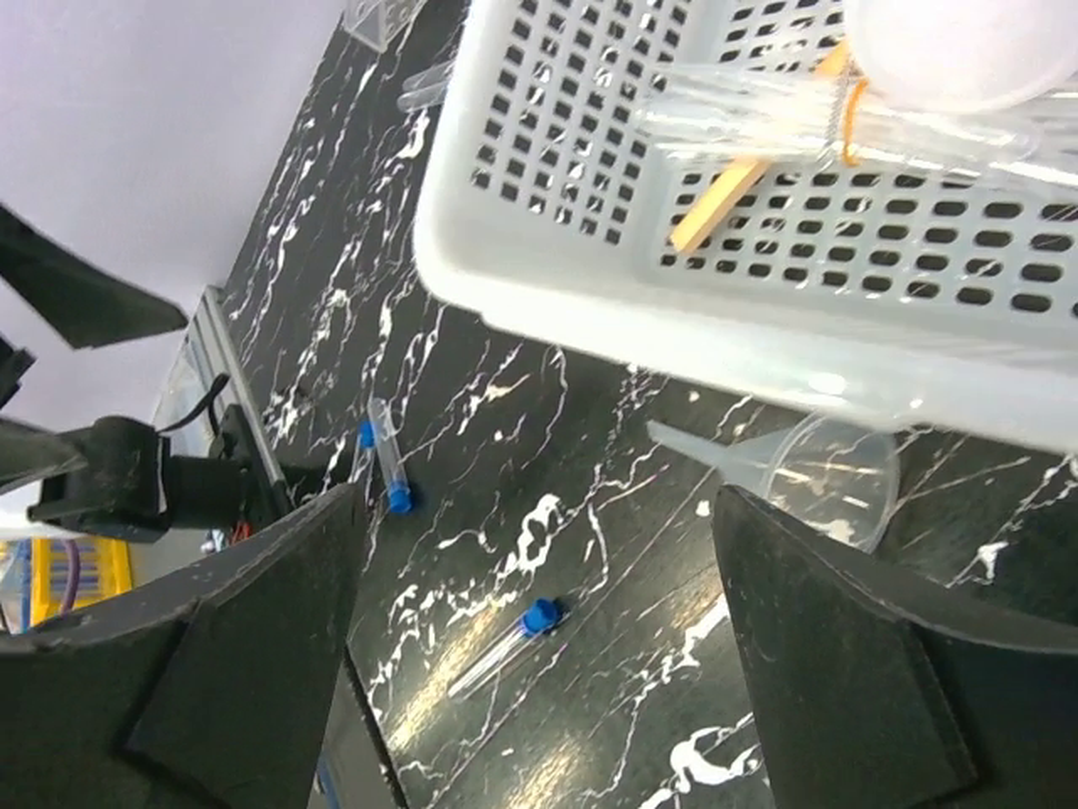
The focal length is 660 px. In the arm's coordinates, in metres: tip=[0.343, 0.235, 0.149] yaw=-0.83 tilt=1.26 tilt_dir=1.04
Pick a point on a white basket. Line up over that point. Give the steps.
White basket: at (893, 302)
Spot straight below the gripper: (793, 532)
Gap right in the picture: about 0.049 m
Gap up in the picture: about 0.076 m
Picture right, in the arm's axes = (cos(yaw), sin(yaw)) = (cos(-0.83), sin(-0.83)) = (0.675, -0.738)
Picture up, in the arm's axes = (-sin(yaw), cos(yaw)) = (0.738, 0.675)
Move = gap right * picture right + gap up * picture up = 0.049 * (0.675, -0.738) + 0.076 * (0.738, 0.675) = (0.089, 0.015) m
Goal = tip + move = (0.343, 0.235) + (0.089, 0.015) = (0.432, 0.250) m
Length of the move = sqrt(0.089^2 + 0.015^2) = 0.090 m
Lined up before the move (within 0.02 m)? 0.090 >= 0.02, so no
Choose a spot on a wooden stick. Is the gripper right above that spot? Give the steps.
Wooden stick: at (743, 172)
Spot straight below the gripper: (793, 532)
Gap right in the picture: about 0.006 m (measured in the arm's xy plane; from this camera angle, the point appears left of the landing spot)
Gap up in the picture: about 0.140 m
Picture right, in the arm's axes = (cos(yaw), sin(yaw)) = (cos(-0.83), sin(-0.83)) = (0.675, -0.738)
Picture up, in the arm's axes = (-sin(yaw), cos(yaw)) = (0.738, 0.675)
Move = gap right * picture right + gap up * picture up = 0.006 * (0.675, -0.738) + 0.140 * (0.738, 0.675) = (0.107, 0.090) m
Goal = tip + move = (0.343, 0.235) + (0.107, 0.090) = (0.450, 0.325) m
Length of the move = sqrt(0.107^2 + 0.090^2) = 0.140 m
Lined up (within 0.02 m)? 0.140 >= 0.02, so no
